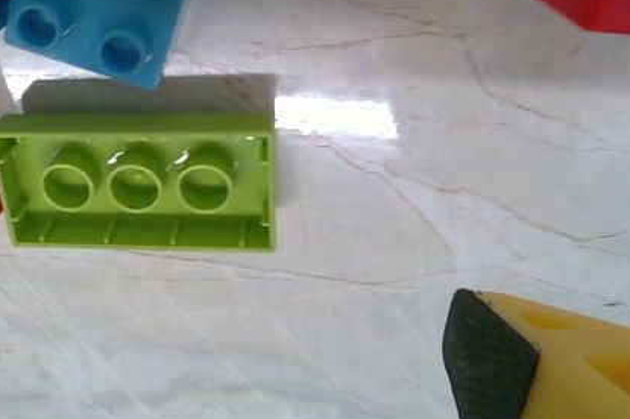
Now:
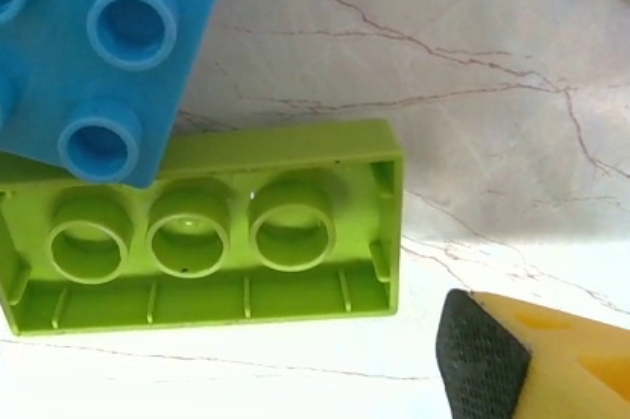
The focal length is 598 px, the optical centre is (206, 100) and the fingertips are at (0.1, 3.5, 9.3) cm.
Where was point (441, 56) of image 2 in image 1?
[366, 10]
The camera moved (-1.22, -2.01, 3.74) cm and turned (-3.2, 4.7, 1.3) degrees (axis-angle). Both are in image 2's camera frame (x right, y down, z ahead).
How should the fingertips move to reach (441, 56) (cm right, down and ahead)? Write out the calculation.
In image 1: (366, 10)
Lens distortion: small
With the camera's turn undone = (366, 10) rotated by (3.2, -4.7, -1.3) degrees = (313, -26)
Disparity in x = 313 - 441 = -128 px
Pixels from centre = 313 - 206 = 107 px
Depth = (focal length * move right - pixels from centre * move ahead) / disparity = (598 * (-1.22) - 107 * 3.74) / (-128) = (-729.56 - 400.18) / (-128) = -1129.74 / (-128) = 8.8 cm
Right of the camera = (x - centre x) * depth / focal length = (441 - 206) * 8.8 / 598 = 3.5 cm
Down from the camera = (y - centre y) * depth / focal length = (56 - 100) * 8.8 / 598 = -0.6 cm
Offset = (right, down, depth) - fingertips = (3.5, -0.6, 8.8) - (0.1, 3.5, 9.3) = (3.4, -4.1, -0.5) cm
Between the fingers? no
